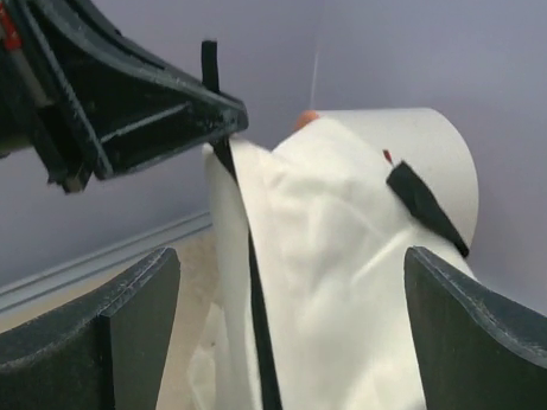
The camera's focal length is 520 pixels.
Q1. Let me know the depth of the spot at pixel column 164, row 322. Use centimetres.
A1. About 13.4 cm.

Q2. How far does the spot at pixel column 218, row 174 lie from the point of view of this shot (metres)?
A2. About 0.293 m.

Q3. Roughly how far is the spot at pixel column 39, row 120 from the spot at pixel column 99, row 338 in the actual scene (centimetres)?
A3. About 19.2 cm.

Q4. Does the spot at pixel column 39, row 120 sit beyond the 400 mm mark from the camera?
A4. No.

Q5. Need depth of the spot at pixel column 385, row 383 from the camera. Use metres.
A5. About 0.237 m.

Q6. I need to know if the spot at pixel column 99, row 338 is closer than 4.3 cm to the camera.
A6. No.

